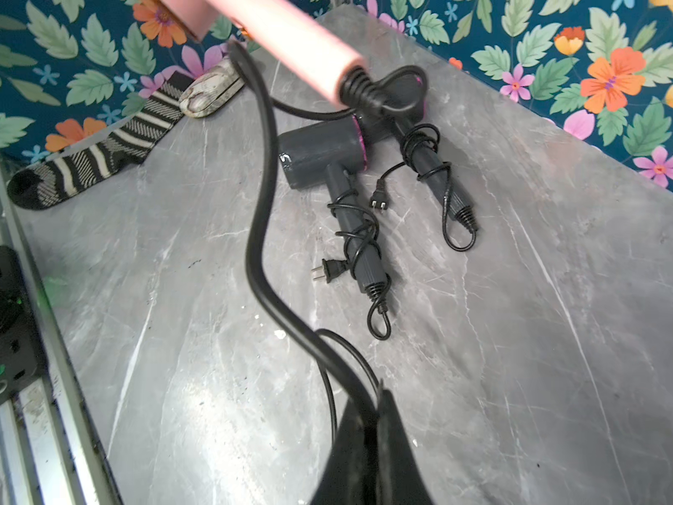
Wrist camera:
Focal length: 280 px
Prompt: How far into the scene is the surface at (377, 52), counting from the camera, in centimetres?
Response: about 57.2 centimetres

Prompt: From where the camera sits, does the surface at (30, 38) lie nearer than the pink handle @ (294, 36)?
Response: no

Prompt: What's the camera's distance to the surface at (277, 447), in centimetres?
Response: about 29.2 centimetres

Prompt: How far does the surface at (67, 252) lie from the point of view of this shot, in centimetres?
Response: about 43.1 centimetres

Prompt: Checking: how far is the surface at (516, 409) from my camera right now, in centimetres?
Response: about 27.6 centimetres

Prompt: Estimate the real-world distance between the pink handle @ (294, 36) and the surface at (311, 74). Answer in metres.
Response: about 0.026 metres

